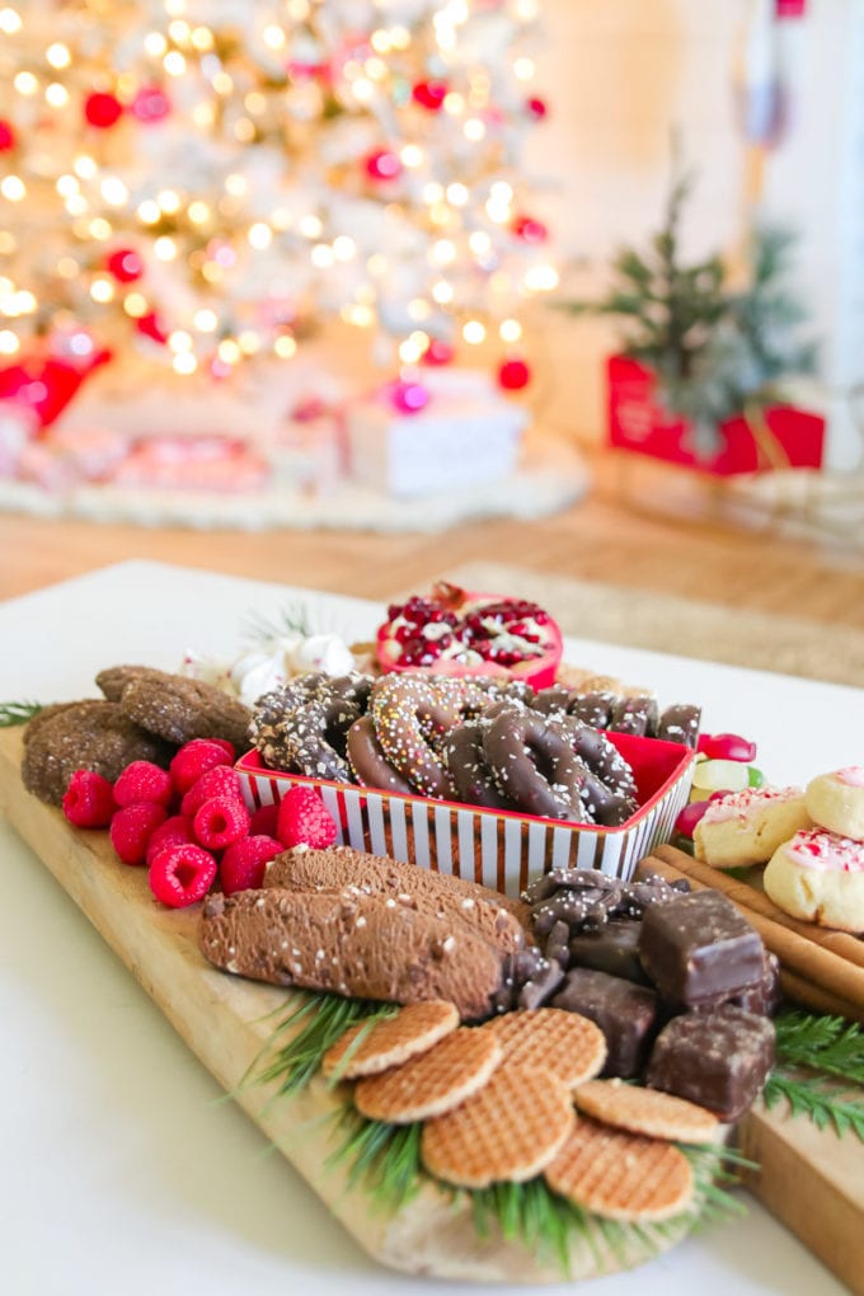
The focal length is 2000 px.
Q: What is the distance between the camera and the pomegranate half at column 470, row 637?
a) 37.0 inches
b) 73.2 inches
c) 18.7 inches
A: a
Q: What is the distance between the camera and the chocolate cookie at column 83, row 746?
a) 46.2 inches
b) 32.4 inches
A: b
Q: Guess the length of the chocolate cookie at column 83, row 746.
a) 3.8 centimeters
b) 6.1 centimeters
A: b
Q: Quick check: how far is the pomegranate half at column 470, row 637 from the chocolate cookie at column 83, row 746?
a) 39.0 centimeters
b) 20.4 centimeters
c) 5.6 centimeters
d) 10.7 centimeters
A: b
